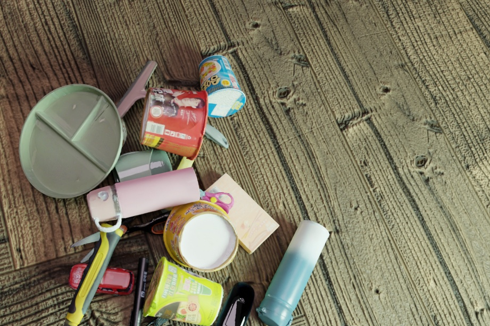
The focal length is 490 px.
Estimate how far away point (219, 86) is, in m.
1.018
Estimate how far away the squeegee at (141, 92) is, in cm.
103.5
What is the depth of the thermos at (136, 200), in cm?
88.3
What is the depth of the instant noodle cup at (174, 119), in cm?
93.0
